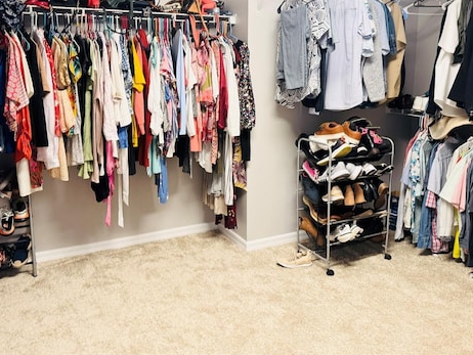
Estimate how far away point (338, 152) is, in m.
3.14
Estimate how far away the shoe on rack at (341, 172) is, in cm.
311.7
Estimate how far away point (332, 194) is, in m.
3.12
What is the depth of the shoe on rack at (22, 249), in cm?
308.0
